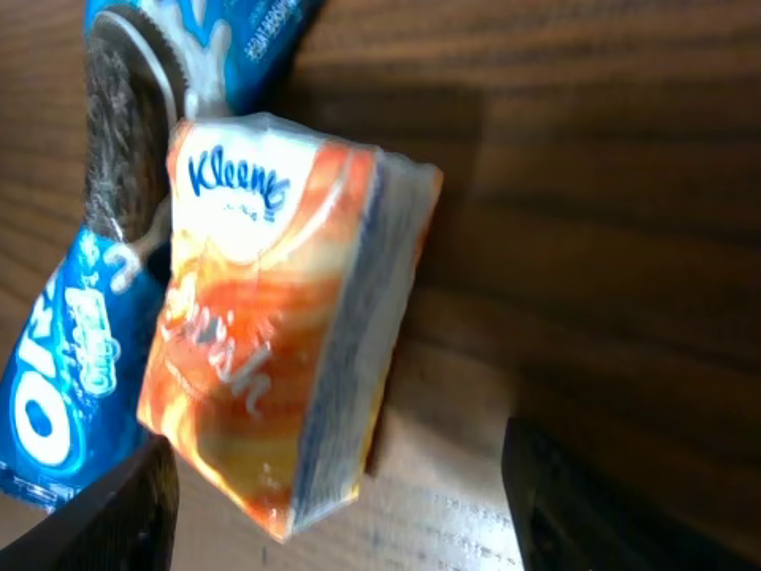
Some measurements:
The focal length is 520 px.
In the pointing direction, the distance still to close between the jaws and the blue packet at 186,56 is 4.0 cm.
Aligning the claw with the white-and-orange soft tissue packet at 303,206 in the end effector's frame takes 0.4 cm left and 4.7 cm up.
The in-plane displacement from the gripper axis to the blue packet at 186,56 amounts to 2.8 cm left and 7.0 cm up.
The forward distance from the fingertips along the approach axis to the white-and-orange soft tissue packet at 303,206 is 1.0 cm.
